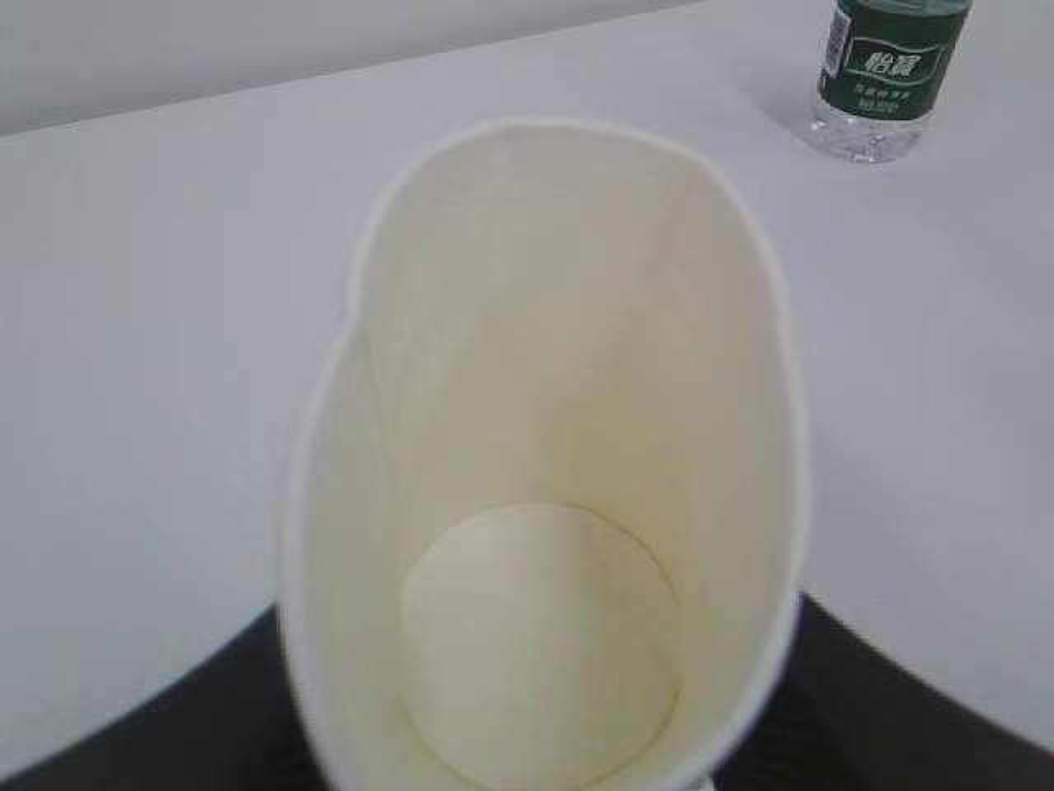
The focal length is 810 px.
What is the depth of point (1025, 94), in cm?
47.9
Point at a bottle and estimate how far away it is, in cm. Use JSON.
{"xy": [881, 74], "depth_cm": 40.0}
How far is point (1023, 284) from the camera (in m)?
0.362
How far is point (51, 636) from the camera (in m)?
0.253
